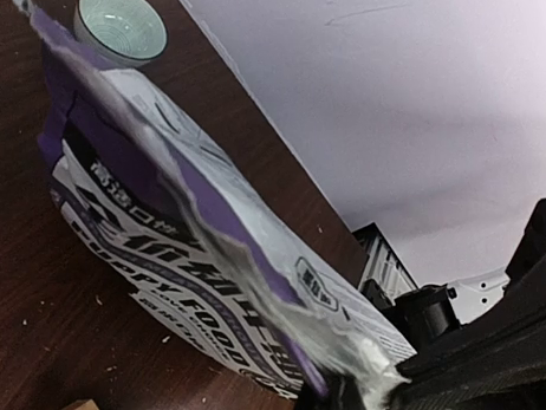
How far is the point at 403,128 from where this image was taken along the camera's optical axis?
1.946ft

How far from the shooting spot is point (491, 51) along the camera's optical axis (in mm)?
482

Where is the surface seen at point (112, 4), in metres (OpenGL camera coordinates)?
(-0.186, 0.221, -0.387)

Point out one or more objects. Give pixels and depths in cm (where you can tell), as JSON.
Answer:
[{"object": "bag", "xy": [161, 190]}, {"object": "pale green bowl", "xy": [118, 19], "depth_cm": 39.9}]

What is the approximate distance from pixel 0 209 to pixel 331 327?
0.966ft

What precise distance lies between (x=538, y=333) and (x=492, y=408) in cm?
3.3

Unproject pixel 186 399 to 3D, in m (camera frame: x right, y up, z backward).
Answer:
(-0.080, -0.169, -0.316)

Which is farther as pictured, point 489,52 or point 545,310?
point 489,52

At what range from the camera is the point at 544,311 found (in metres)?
0.094

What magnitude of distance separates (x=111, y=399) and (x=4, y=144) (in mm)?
225

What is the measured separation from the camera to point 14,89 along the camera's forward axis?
311 mm

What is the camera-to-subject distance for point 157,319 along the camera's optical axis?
1.087 feet

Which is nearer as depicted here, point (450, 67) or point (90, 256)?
point (90, 256)

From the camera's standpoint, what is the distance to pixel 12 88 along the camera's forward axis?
12.19 inches

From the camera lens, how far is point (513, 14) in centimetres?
44.3

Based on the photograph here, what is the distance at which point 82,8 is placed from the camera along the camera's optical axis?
0.337 m

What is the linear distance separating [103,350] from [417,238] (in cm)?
55.8

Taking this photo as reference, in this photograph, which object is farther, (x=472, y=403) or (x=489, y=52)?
(x=489, y=52)
